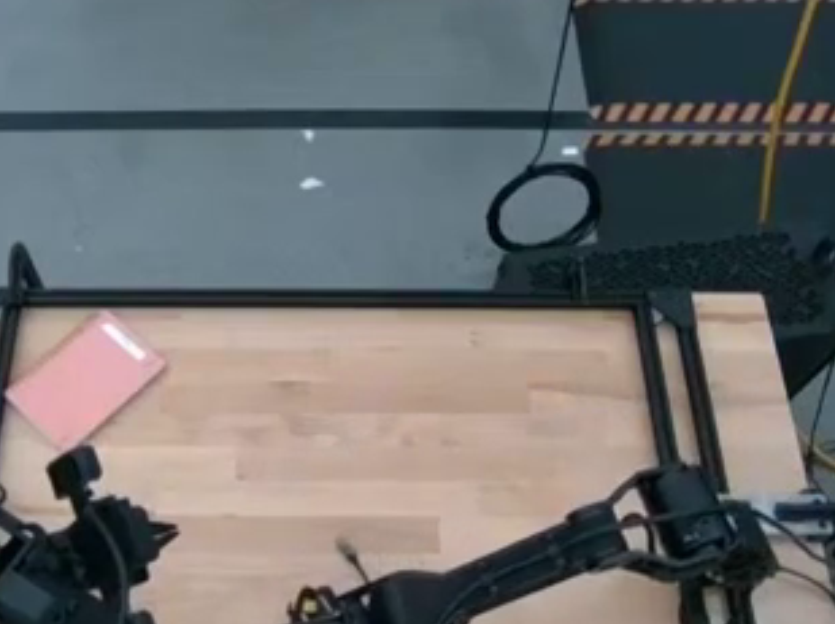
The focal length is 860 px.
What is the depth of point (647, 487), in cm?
71.9
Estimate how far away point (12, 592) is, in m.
0.605
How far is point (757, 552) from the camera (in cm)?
87.6
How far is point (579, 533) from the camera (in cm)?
68.8
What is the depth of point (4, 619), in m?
0.613
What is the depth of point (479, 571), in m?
0.729
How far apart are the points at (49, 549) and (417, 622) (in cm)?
31.3
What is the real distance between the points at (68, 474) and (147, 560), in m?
0.114
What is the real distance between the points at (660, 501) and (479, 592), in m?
0.167
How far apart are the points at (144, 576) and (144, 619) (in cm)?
3.8
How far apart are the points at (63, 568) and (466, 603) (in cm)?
33.3
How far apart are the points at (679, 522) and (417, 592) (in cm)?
22.3
